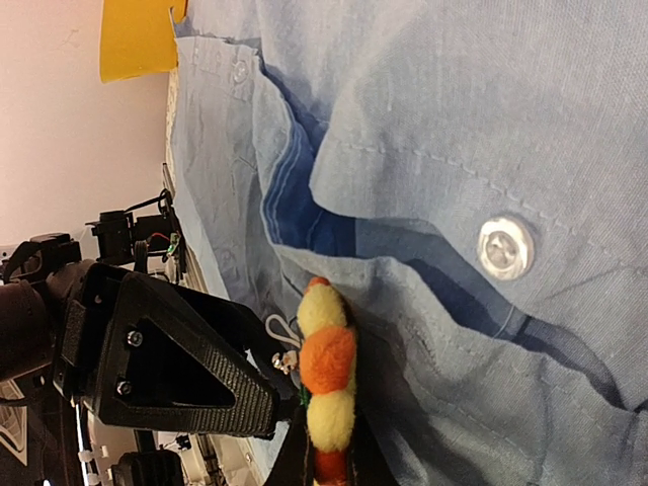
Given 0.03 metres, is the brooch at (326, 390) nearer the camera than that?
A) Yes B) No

B

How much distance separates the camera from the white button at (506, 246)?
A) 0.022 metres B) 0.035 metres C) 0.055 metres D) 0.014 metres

C

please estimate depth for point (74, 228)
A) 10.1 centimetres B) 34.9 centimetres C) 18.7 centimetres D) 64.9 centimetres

D

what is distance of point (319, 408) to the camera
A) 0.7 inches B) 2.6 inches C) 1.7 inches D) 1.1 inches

B

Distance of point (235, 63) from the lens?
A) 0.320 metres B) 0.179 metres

B

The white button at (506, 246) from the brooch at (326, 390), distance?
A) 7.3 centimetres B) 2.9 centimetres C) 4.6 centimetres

C

